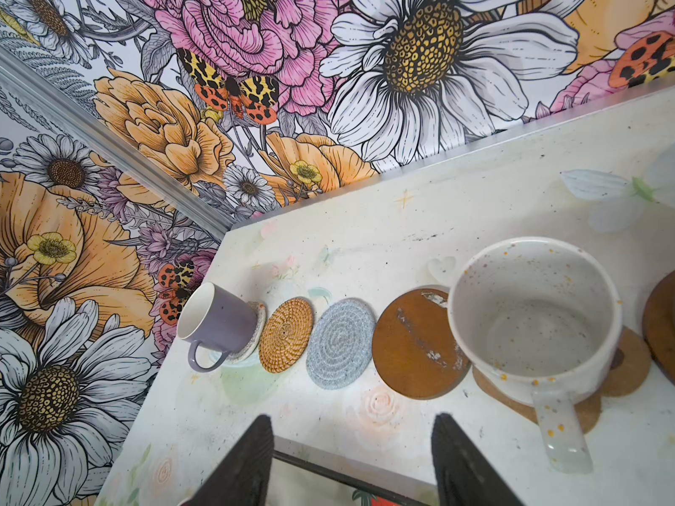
the paw coaster at (627, 372) or the lilac mug at (217, 327) nearer to camera
[A] the paw coaster
[B] the lilac mug
[A]
how far away is the rattan at (286, 334) from the camera in this shot
[A] 88.9cm
[B] 42.3cm
[B]
Could you check which is nearer to the camera, the spot at (412, 102) or the speckled white mug at (533, 323)?
[A] the speckled white mug at (533, 323)
[B] the spot at (412, 102)
[A]
Find how much deeper the spot at (226, 418) is than the spot at (579, 16) in this image.
[A] 2.7cm
[B] 5.8cm
[C] 12.3cm
[C]
What is the direct line distance between the paw coaster at (627, 372) and the speckled white mug at (533, 323)?
[A] 25.1cm
[B] 15.8cm
[C] 6.3cm
[D] 10.0cm
[C]
